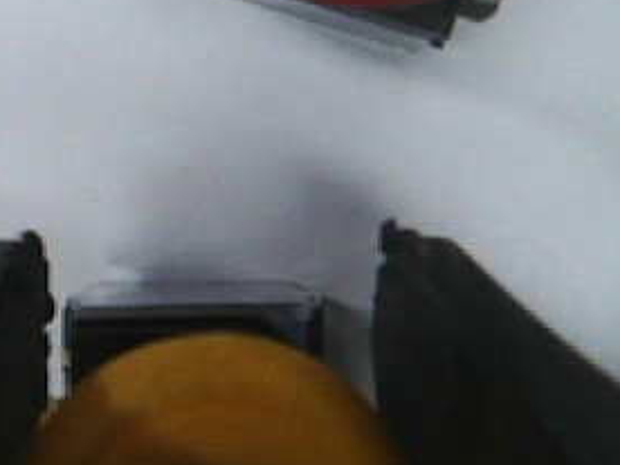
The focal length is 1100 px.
Measured from the camera, the farther of point <504, 441> and point <546, 189> is point <546, 189>.
Along the camera's viewing axis, point <23, 99> is 17.4 centimeters out.
The z-distance from the camera to point <113, 196> is 17.5 centimeters.
Of point <277, 405> and point <587, 66>, the shallower in depth is point <277, 405>.
From the viewpoint of this photo, point <609, 245> is 17.5 centimeters away.
The real-world distance between point <23, 99> and point <609, 245> is approximately 9.4 centimeters.
